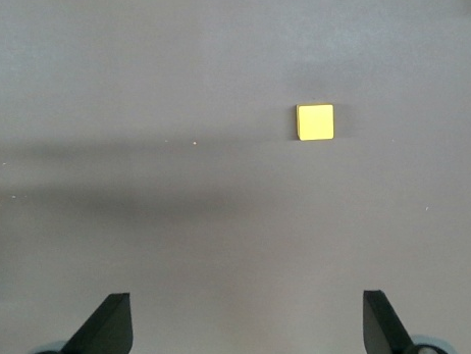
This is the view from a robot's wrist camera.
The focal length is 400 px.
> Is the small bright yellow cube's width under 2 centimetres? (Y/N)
N
